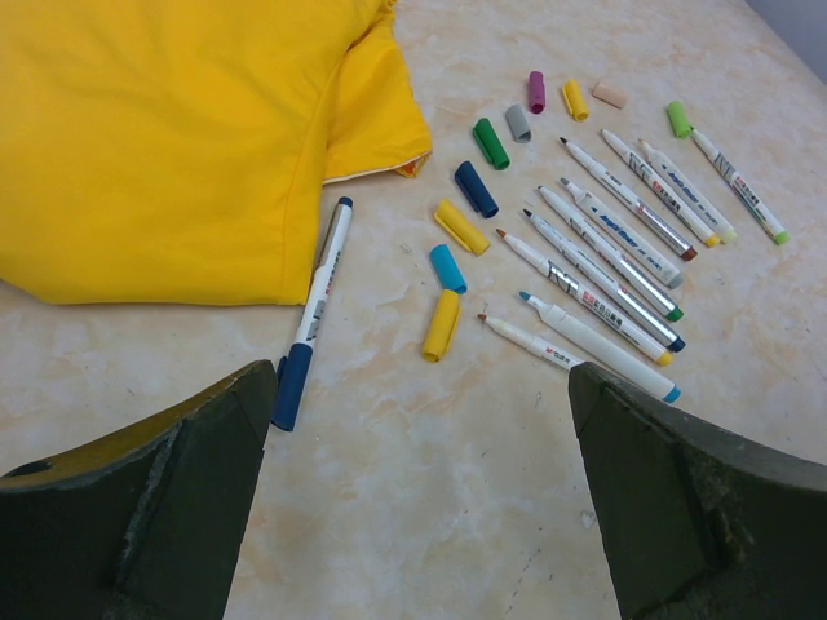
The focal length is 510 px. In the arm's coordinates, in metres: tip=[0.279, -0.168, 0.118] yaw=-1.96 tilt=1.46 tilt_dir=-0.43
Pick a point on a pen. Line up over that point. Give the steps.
Pen: pixel (293, 367)
Going straight down, the gripper lands at: (363, 471)
Error right in the image ≈ -0.039 m
Error up in the image ≈ 0.041 m
Image right, in the arm's axes = (cos(yaw), sin(yaw)) = (cos(-1.96), sin(-1.96)) = (-0.379, -0.925)
Image up, in the arm's axes = (-sin(yaw), cos(yaw)) = (0.925, -0.379)
Move = error right × image right + error up × image up = -0.039 × (-0.379, -0.925) + 0.041 × (0.925, -0.379) = (0.053, 0.021) m
Goal = tip + move = (0.279, -0.168) + (0.053, 0.021) = (0.332, -0.147) m
Length of the move = √(0.053² + 0.021²) = 0.057 m
Lined up already (within 0.02 m)? 0.057 ≥ 0.02, so no
